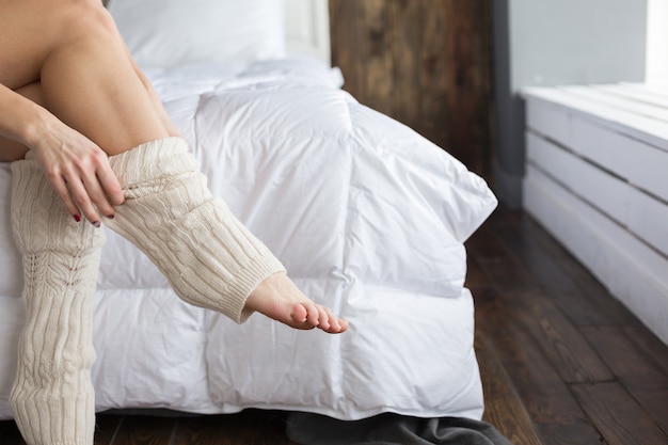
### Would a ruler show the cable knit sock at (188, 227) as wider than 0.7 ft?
no

